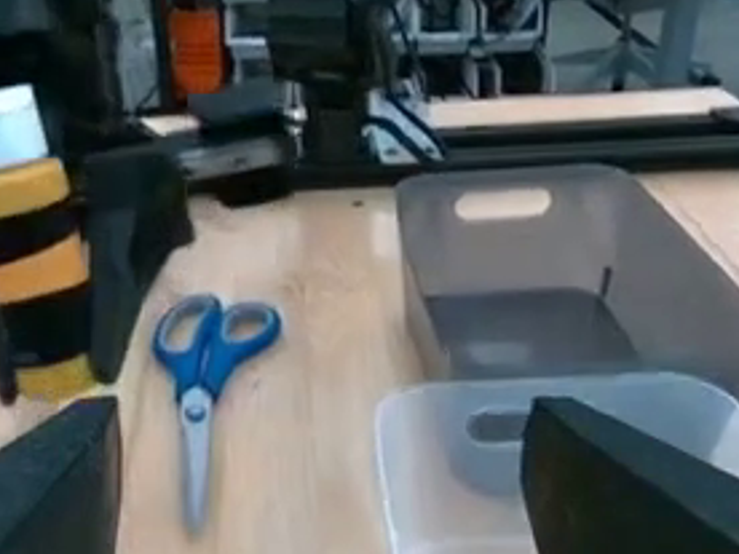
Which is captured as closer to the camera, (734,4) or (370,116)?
(370,116)

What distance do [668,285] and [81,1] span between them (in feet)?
1.107

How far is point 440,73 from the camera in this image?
94.83 inches

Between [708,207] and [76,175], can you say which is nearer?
[76,175]

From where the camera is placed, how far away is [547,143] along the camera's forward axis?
758 millimetres

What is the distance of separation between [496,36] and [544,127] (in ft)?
5.437

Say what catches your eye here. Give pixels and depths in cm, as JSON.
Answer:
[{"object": "white-capped yellow paint bottle", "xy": [25, 234], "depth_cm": 25.8}]

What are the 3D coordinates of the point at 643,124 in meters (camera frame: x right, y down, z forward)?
(0.227, -0.129, 0.772)

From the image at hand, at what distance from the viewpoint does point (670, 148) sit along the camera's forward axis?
73.1 centimetres

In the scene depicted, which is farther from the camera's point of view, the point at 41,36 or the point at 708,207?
the point at 708,207

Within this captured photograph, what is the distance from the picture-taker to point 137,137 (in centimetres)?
30.3

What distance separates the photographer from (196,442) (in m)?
0.435

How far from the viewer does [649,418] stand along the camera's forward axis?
0.382m

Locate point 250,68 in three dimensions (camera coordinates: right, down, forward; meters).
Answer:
(-0.332, -0.573, 2.342)

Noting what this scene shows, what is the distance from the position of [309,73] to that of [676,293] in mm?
331

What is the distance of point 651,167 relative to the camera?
727 millimetres

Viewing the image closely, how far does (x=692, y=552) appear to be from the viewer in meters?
0.076

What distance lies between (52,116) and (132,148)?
1.20 inches
